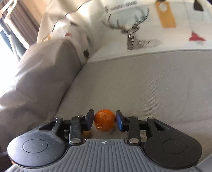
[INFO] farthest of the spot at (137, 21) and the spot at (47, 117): The spot at (137, 21).
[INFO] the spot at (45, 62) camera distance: 0.211m.
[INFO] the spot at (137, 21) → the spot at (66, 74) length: 0.317m.
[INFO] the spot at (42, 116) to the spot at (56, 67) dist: 0.126m.
